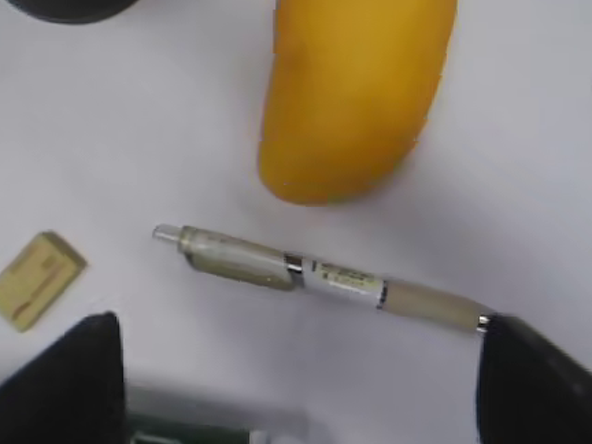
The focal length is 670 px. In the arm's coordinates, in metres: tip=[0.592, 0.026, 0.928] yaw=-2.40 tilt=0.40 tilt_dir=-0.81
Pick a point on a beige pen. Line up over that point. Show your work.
Beige pen: pixel (318, 276)
Going straight down, the gripper lands at: (292, 276)
Gap right in the picture ≈ 0.010 m
Gap up in the picture ≈ 0.000 m
Picture right, in the arm's axes = (cos(yaw), sin(yaw)) = (cos(-2.40), sin(-2.40)) = (-0.737, -0.675)
Picture up, in the arm's axes = (-sin(yaw), cos(yaw)) = (0.675, -0.737)
Move = gap right × picture right + gap up × picture up = 0.010 × (-0.737, -0.675) + 0.000 × (0.675, -0.737) = (-0.007, -0.007) m
New position = tip + move = (0.592, 0.026) + (-0.007, -0.007) = (0.585, 0.019) m
Length of the move = √((-0.007)² + (-0.007)²) = 0.010 m
Lined up to begin with (within 0.02 m)? 0.010 < 0.02, so yes
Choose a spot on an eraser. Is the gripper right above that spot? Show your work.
Eraser: pixel (34, 278)
Going straight down, the gripper lands at: (292, 276)
Gap right in the picture ≈ -0.096 m
Gap up in the picture ≈ -0.001 m
Picture right, in the arm's axes = (cos(yaw), sin(yaw)) = (cos(-2.40), sin(-2.40)) = (-0.737, -0.675)
Picture up, in the arm's axes = (-sin(yaw), cos(yaw)) = (0.675, -0.737)
Move = gap right × picture right + gap up × picture up = -0.096 × (-0.737, -0.675) + (-0.001) × (0.675, -0.737) = (0.070, 0.066) m
New position = tip + move = (0.592, 0.026) + (0.070, 0.066) = (0.662, 0.092) m
Length of the move = √(0.070² + 0.066²) = 0.096 m
Lined up (within 0.02 m)? 0.096 ≥ 0.02, so no
